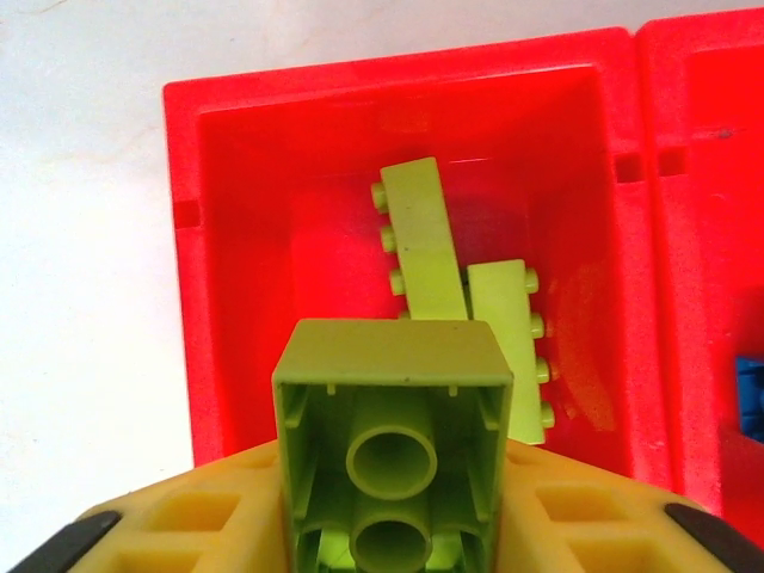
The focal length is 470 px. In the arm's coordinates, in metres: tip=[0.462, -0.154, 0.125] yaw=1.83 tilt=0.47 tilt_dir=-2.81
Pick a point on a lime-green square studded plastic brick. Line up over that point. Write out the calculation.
Lime-green square studded plastic brick: at (394, 394)
Spot straight below the gripper: (390, 460)
Offset right in the image ≈ 0.002 m
Offset up in the image ≈ 0.018 m
Image right, in the arm's axes = (cos(yaw), sin(yaw)) = (cos(1.83), sin(1.83)) = (-0.256, 0.967)
Image up, in the arm's axes = (-sin(yaw), cos(yaw)) = (-0.967, -0.256)
Move = offset right * image right + offset up * image up = 0.002 * (-0.256, 0.967) + 0.018 * (-0.967, -0.256) = (-0.018, -0.003) m
New position = tip + move = (0.462, -0.154) + (-0.018, -0.003) = (0.444, -0.157) m
Length of the move = sqrt((-0.018)^2 + (-0.003)^2) = 0.018 m
Lined up already (within 0.02 m)? 0.018 < 0.02, so yes
